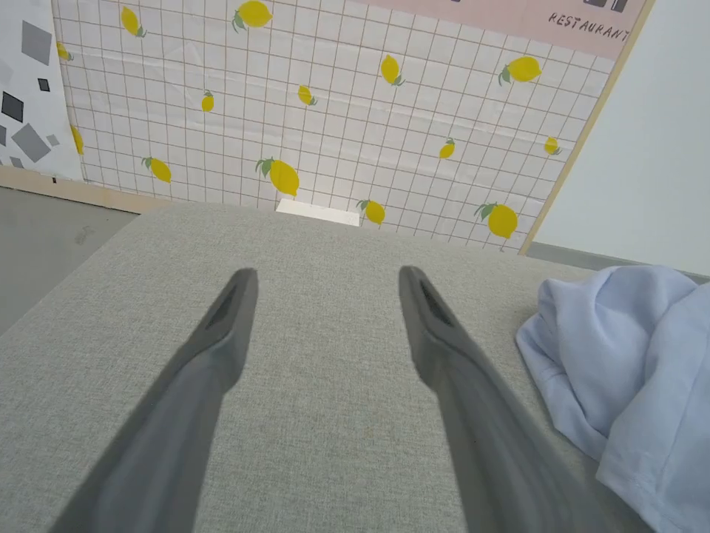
Query: How far away does point x=129, y=168 sit from the point where this was shot?
Result: 85.3 cm
Query: How far away does point x=186, y=77 sit from the point where this was shot?
Result: 74.0 cm
Query: How far away does point x=79, y=372 sit from the point where this was shot?
Result: 21.3 cm
Query: How far away does point x=254, y=115 sit from the point where this was shot?
Result: 78.6 cm
Query: How far away does point x=587, y=226 sit from the point where this was shot?
Result: 113.0 cm
Query: How far away does point x=394, y=99 sit from the point where this was shot?
Result: 77.3 cm
